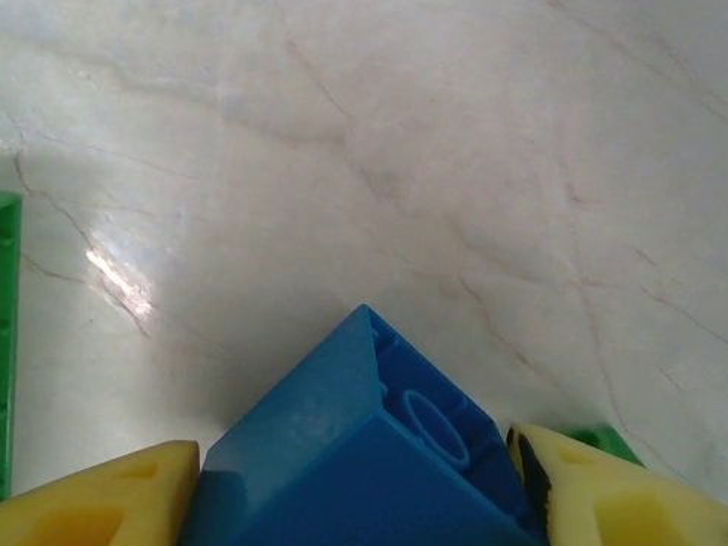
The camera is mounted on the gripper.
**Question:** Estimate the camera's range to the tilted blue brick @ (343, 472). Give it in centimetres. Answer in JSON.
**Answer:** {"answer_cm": 6.6}

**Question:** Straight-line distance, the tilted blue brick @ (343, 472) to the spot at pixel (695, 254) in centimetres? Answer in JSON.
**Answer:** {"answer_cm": 7.3}

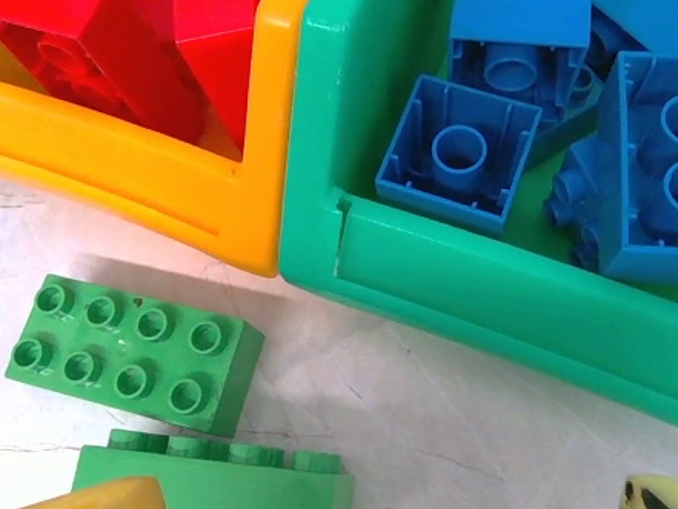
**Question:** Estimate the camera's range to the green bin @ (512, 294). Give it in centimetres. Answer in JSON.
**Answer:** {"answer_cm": 13.3}

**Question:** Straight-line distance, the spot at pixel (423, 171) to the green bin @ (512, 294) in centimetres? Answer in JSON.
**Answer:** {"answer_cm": 4.1}

